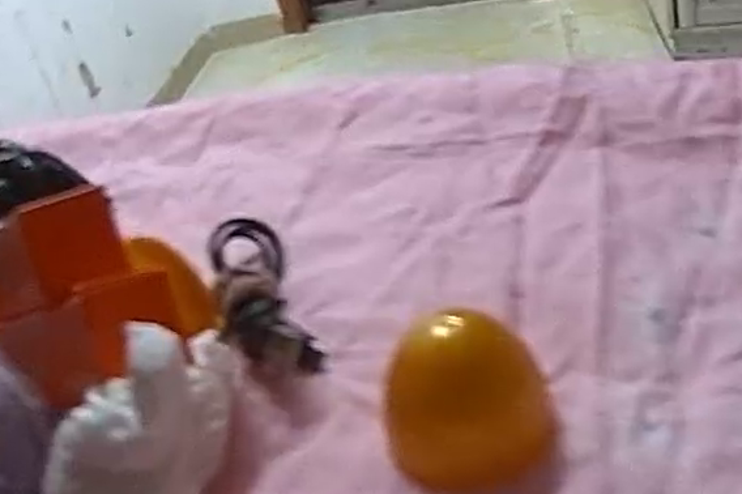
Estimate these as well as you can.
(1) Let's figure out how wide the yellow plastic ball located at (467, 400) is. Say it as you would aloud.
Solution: four centimetres
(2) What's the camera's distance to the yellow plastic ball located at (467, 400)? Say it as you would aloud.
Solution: seventeen centimetres
